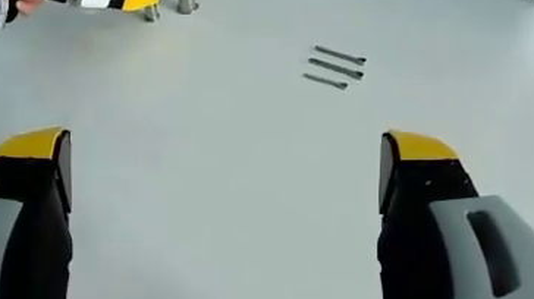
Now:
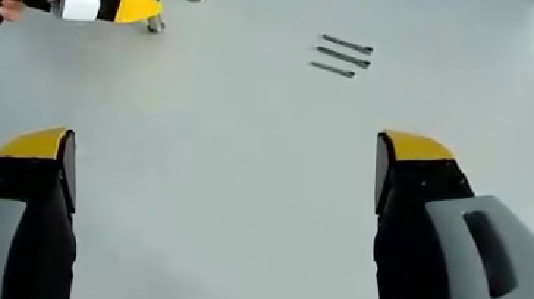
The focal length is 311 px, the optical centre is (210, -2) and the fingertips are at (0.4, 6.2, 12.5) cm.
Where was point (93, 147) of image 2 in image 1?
[89, 149]
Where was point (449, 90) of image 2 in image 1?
[444, 97]
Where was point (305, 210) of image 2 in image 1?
[299, 220]
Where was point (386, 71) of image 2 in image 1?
[379, 80]
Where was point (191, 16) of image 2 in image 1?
[182, 27]
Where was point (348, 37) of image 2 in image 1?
[341, 48]
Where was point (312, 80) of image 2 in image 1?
[305, 91]
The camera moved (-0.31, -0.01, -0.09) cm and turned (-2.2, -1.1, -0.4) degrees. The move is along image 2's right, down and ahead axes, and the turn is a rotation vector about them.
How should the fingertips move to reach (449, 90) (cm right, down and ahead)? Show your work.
Same point in image 1: (444, 97)
Lens distortion: too large to triangulate
Depth ≈ 20.5 cm
Right of the camera ≈ 21.1 cm
Down from the camera ≈ 8.1 cm
Offset = (right, down, depth) - fingertips = (21.1, 8.1, 20.5) - (0.4, 6.2, 12.5) = (20.7, 1.9, 8.0) cm
Between the fingers? no
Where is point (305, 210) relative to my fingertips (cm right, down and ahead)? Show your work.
Same point in image 1: (299, 220)
Lens distortion: too large to triangulate
Depth ≈ 15.0 cm
Right of the camera ≈ 5.8 cm
Down from the camera ≈ 12.8 cm
Offset = (right, down, depth) - fingertips = (5.8, 12.8, 15.0) - (0.4, 6.2, 12.5) = (5.4, 6.6, 2.5) cm
Between the fingers? no
